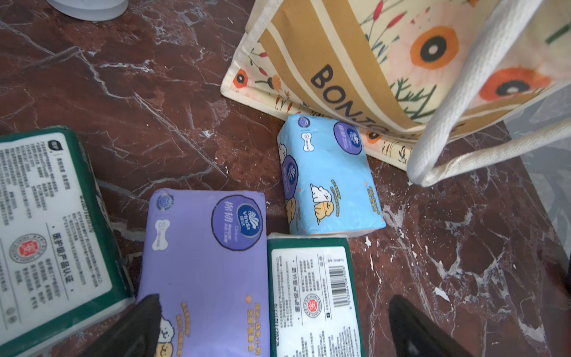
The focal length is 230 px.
I want to know how far the green pack located at column 311, row 308 is from the spot at pixel column 234, row 112.
=> 23.4 cm
Identify whichever of the spot at pixel column 185, row 301 and the green pack located at column 311, row 308 lies farther from the camera.
=> the green pack located at column 311, row 308
What's the camera depth reading for the spot at pixel column 258, row 326?
=> 17.0 cm
which one is more distant the spot at pixel column 36, row 346 or the spot at pixel column 167, row 11
=> the spot at pixel column 167, row 11
From the camera, how far is the spot at pixel column 220, row 218?
=> 18.5 cm
Let me know the depth of the spot at pixel column 115, row 33.
=> 27.4 cm
Depth of the spot at pixel column 234, row 112 from the viewer?
=> 30.1 cm
